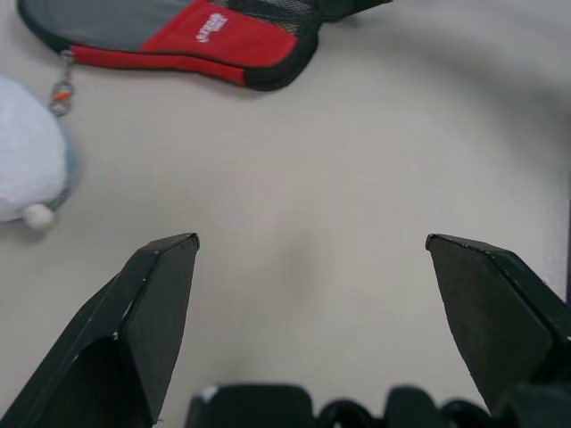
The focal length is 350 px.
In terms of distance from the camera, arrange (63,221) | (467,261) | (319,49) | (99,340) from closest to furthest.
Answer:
(99,340), (467,261), (63,221), (319,49)

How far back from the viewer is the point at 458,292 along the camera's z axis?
8.8 centimetres

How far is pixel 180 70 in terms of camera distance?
0.280m

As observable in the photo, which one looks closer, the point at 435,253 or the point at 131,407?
the point at 131,407

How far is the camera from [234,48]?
27.2 cm

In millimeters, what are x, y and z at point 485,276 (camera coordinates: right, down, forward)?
(43, 13, 76)

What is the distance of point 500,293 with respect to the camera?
7.0cm

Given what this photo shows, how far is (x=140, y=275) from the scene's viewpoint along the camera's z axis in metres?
0.069

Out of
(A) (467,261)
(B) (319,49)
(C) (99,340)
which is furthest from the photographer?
(B) (319,49)

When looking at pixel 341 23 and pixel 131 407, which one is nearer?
pixel 131 407

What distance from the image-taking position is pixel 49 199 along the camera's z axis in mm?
205

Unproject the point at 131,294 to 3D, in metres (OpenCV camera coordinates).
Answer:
(-0.028, 0.015, 0.065)

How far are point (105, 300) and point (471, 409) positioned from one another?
66mm

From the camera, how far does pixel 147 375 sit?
0.065m

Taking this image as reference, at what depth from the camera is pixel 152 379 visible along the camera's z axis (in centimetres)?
6.7

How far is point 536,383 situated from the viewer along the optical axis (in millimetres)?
61

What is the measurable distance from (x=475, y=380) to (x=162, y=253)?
0.247 ft

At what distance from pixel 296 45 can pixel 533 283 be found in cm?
26.5

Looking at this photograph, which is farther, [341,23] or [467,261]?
[341,23]

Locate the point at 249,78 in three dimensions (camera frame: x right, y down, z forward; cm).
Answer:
(-2.7, -10.3, 26.2)

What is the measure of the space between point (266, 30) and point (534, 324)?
0.289m

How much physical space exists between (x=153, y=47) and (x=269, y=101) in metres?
0.101

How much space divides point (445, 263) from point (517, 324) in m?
0.030
